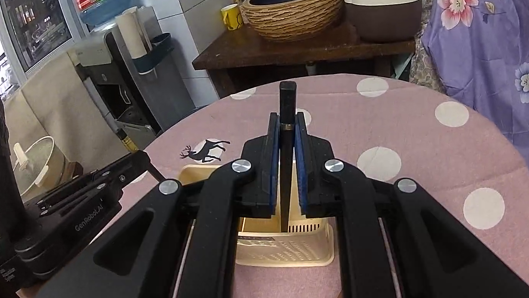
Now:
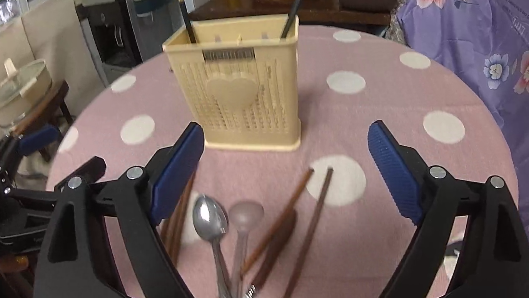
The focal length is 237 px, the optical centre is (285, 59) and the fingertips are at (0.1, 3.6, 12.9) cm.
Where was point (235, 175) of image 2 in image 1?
[271, 293]
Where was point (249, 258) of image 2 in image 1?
out of view
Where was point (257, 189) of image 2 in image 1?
out of view
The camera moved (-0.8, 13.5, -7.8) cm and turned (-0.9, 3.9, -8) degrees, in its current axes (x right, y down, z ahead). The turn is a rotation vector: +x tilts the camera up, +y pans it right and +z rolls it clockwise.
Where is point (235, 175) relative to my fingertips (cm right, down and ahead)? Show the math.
Match in image 1: (271, 293)
Lens distortion: too large to triangulate
Depth ≈ 26.3 cm
Right of the camera ≈ -6.2 cm
Down from the camera ≈ 14.2 cm
Offset = (right, down, depth) − fingertips = (-6.2, 14.2, 26.3) − (0.1, 3.6, 12.9) = (-6.3, 10.6, 13.4) cm
Between the fingers? no
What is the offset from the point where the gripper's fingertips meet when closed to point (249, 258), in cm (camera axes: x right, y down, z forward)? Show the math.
Match in image 1: out of view, so can't triangulate
Depth ≈ 16.5 cm
Right of the camera ≈ -3.4 cm
Down from the camera ≈ 19.0 cm
Offset = (right, down, depth) − fingertips = (-3.4, 19.0, 16.5) − (0.1, 3.6, 12.9) = (-3.5, 15.4, 3.6) cm
Between the fingers? no
